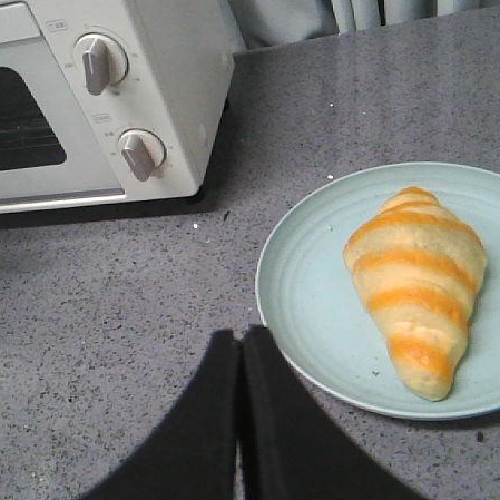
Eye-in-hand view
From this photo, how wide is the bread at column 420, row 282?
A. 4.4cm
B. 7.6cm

B.

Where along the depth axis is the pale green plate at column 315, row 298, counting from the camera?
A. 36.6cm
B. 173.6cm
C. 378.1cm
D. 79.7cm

A.

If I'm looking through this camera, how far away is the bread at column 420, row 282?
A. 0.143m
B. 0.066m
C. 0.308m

C.

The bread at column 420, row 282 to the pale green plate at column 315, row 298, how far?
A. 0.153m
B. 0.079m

B.

